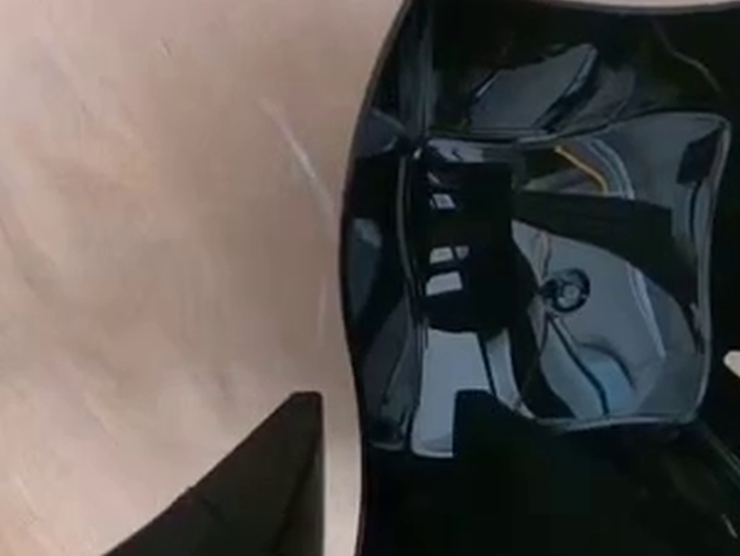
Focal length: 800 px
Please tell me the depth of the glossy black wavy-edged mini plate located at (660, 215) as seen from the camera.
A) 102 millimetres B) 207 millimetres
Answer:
A
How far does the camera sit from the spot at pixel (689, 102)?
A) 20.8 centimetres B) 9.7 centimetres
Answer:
B
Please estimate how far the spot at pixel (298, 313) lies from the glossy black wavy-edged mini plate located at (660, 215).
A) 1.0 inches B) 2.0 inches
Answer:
B
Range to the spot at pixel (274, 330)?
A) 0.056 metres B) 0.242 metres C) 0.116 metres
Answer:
C
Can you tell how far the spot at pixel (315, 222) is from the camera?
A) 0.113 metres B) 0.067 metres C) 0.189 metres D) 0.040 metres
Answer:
A
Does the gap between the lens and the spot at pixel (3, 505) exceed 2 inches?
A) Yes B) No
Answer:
A
